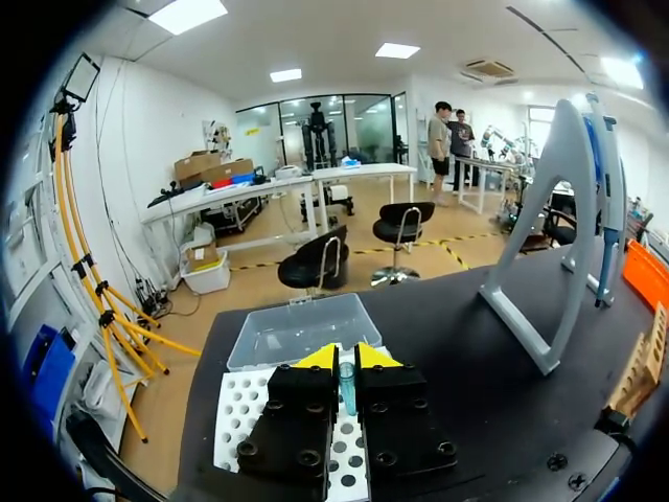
Would the spot at x=241, y=420 be farther from the viewpoint than the spot at x=166, y=212?
No
Would you say the tip box at pixel x=238, y=404 lies more than 0.07 meters from where the camera is?
Yes
How do the spot at x=314, y=168 and the spot at x=169, y=283 compare, which is closer to the camera?
spot at x=169, y=283
Figure out the depth difference between the spot at x=351, y=187 and the closer spot at x=405, y=197
Answer in meters. Digits only.
0.8
Is the spot at x=444, y=232 nearer than 4.8 meters to the camera or not?
Yes
In three-dimensional space, how far apart are the spot at x=444, y=232 and the spot at x=169, y=283? Answer in meters. Digits only.
2.9
how far the tip box at pixel x=238, y=404 from the spot at x=314, y=168
Answer in meters. Digits only.
3.0
